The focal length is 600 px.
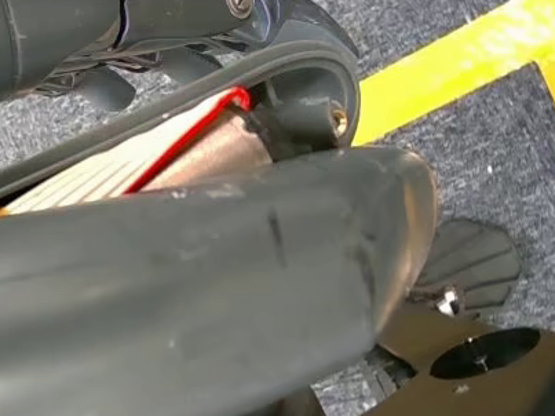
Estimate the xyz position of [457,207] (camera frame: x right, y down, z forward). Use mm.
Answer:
(187, -1, 658)

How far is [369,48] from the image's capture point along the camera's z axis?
26.07 inches

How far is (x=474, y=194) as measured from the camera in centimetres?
65.1

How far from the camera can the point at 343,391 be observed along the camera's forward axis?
0.728 m

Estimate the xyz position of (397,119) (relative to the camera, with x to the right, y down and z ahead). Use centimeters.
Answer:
(12.6, -9.6, 66.3)

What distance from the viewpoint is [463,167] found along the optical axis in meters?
0.651

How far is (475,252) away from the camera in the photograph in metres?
0.646

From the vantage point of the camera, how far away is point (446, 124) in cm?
65.0

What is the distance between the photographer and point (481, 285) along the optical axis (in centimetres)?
64.7

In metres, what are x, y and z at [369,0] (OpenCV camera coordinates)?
(0.097, -0.223, 0.655)

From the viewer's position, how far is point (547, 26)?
613mm

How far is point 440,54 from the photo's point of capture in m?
0.643
